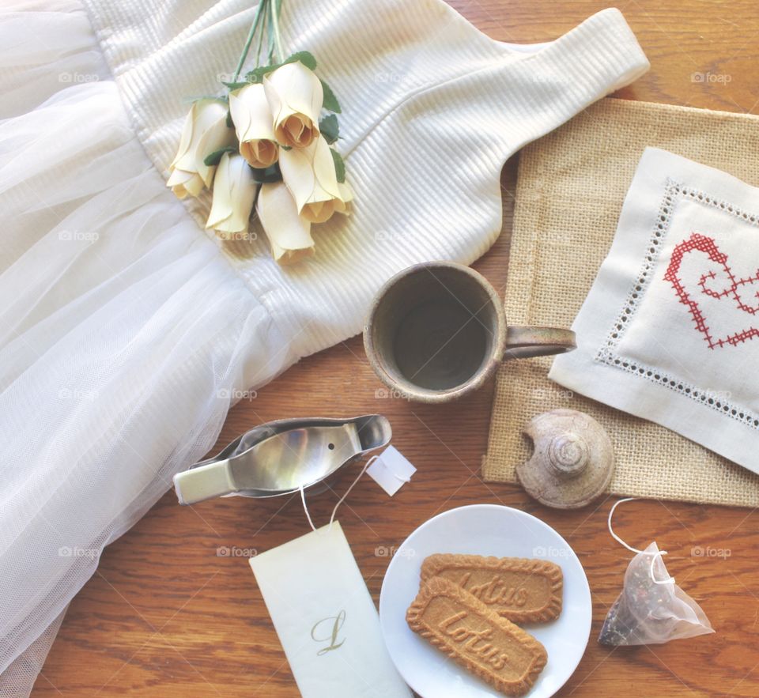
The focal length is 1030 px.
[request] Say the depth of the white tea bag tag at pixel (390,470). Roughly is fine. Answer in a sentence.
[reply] Looking through the camera, the white tea bag tag at pixel (390,470) is about 668 millimetres away.
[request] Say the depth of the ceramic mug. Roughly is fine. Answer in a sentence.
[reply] Looking through the camera, the ceramic mug is about 649 millimetres away.
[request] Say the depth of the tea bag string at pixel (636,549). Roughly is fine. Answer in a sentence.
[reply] Looking through the camera, the tea bag string at pixel (636,549) is about 655 millimetres away.
